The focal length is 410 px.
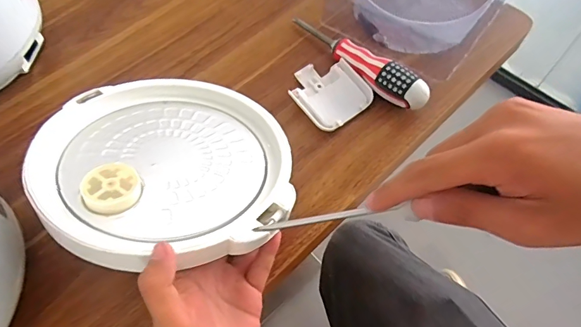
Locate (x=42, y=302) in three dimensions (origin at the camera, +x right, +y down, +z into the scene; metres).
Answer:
(-0.202, 0.113, 0.329)

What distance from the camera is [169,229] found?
0.951 ft

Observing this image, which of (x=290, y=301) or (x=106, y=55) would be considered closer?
(x=106, y=55)

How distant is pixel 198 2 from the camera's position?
1.677ft

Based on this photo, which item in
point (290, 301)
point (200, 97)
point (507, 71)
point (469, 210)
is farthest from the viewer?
point (507, 71)

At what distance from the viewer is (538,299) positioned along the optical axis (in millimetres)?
540

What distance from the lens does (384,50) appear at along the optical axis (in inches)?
18.00

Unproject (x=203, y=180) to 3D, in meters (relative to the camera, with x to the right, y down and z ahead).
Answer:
(-0.071, 0.014, 0.329)

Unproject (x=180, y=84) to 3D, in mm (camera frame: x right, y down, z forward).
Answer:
(-111, -79, 406)

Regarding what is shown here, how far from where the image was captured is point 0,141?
0.412 meters

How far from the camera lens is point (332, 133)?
0.408 meters

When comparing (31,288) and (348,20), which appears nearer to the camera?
(31,288)

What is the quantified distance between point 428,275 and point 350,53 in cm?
30.8

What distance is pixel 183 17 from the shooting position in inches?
19.66

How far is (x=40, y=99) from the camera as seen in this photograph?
17.42 inches

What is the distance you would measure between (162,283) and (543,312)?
523 millimetres

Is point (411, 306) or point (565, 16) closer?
point (411, 306)

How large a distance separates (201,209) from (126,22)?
12.09 inches

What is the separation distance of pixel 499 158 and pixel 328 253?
479 millimetres

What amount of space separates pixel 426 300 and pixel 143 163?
0.373 m

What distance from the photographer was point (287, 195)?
31.6cm

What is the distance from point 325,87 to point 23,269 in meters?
0.318

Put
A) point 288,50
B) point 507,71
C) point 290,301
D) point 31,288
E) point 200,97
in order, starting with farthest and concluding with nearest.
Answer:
point 507,71 → point 290,301 → point 288,50 → point 200,97 → point 31,288
